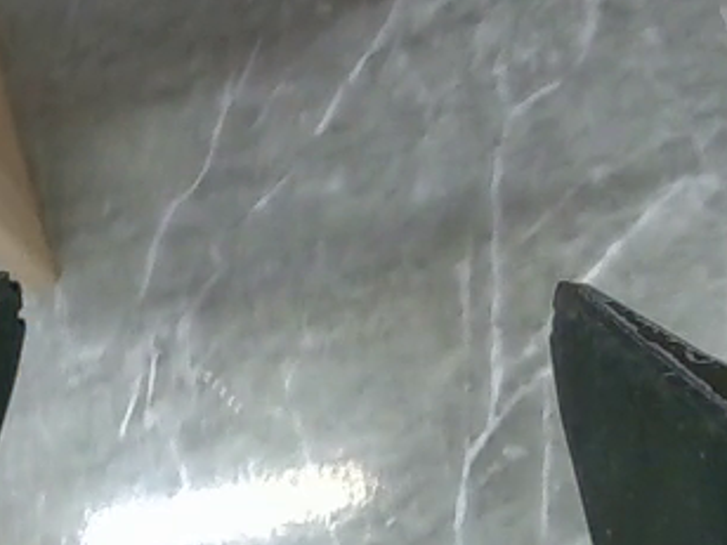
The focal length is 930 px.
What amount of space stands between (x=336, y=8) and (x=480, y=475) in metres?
0.22

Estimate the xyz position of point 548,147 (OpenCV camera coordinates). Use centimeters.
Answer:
(7.9, -5.4, 39.6)

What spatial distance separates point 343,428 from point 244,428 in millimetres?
38

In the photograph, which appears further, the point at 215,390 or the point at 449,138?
the point at 449,138

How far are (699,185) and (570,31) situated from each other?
0.295ft

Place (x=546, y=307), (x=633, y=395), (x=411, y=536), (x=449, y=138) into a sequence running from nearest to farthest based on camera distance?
(x=633, y=395) → (x=411, y=536) → (x=546, y=307) → (x=449, y=138)

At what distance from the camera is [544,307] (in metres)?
0.37

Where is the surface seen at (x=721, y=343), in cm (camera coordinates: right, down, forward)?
(13.8, 2.7, 36.6)

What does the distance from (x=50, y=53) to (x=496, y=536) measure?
0.938ft

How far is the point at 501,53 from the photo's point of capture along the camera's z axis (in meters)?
0.41

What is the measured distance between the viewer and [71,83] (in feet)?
1.35

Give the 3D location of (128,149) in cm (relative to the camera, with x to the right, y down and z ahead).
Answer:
(-10.3, -5.4, 40.0)

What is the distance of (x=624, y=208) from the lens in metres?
0.39

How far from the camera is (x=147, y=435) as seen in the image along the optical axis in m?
0.36

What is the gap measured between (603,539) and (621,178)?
284 millimetres

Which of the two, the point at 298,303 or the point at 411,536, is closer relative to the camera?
the point at 411,536

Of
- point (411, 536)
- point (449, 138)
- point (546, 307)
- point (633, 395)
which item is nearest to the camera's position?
point (633, 395)

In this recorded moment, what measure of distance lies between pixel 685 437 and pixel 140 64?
14.26 inches

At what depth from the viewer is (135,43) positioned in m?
0.42

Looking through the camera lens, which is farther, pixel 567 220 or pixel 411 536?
pixel 567 220

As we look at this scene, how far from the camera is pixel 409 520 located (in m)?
0.35

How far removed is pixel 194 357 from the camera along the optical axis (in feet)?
1.21

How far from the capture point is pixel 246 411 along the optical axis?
361 mm
